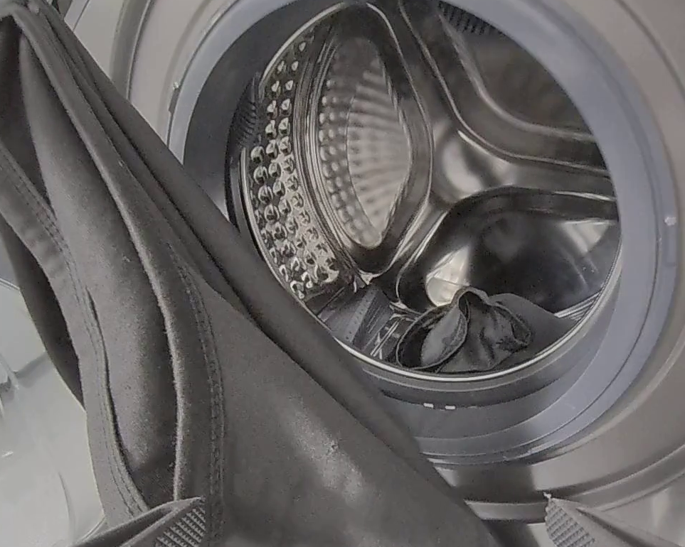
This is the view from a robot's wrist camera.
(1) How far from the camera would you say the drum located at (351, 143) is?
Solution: 51.6 cm.
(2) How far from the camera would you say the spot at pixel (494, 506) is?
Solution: 24.0 cm.
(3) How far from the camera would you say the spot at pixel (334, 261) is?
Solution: 56.6 cm.
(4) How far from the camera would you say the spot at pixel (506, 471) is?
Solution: 22.1 cm.
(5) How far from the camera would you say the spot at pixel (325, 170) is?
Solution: 53.7 cm.
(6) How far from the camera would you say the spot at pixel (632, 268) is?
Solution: 12.9 cm.
